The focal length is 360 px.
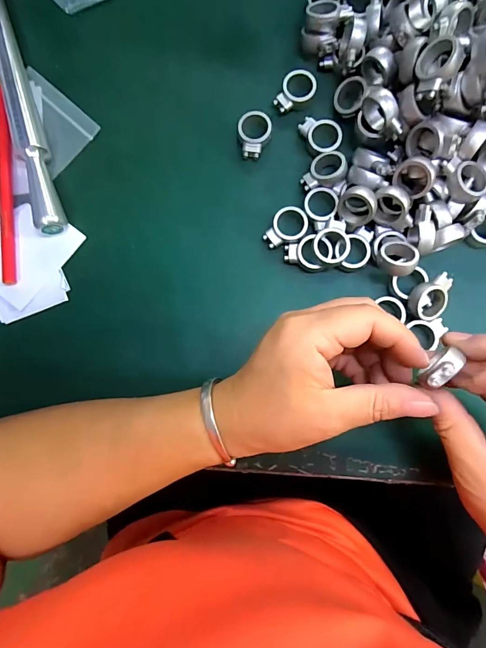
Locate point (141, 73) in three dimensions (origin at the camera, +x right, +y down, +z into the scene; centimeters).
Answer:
(-8.0, -19.6, 29.2)

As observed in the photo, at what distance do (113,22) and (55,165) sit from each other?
123 millimetres

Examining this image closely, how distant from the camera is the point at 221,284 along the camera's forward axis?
27.5 cm

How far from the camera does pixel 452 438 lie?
0.635 ft

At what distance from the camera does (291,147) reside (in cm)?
28.3

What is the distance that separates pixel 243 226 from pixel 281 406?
152 mm

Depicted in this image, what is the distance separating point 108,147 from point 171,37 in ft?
0.332

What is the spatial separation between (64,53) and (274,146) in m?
0.184

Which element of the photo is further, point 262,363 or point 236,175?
point 236,175

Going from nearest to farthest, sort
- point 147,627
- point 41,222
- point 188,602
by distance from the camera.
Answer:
point 147,627
point 188,602
point 41,222

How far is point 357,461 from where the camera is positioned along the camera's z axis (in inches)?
9.94

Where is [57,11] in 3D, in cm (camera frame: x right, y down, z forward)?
(-14.6, -24.7, 29.8)

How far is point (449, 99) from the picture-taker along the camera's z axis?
236 mm

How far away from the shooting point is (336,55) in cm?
27.9

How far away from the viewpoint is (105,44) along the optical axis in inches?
11.64

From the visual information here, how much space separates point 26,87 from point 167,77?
0.356 feet

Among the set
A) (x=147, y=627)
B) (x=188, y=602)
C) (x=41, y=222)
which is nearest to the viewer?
(x=147, y=627)

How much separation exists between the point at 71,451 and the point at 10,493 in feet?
0.123

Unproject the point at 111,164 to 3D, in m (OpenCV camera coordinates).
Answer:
(-0.102, -0.124, 0.289)

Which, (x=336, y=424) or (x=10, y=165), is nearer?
(x=336, y=424)

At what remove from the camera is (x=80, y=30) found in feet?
0.978

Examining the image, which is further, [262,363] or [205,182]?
[205,182]

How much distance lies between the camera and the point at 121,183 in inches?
11.28
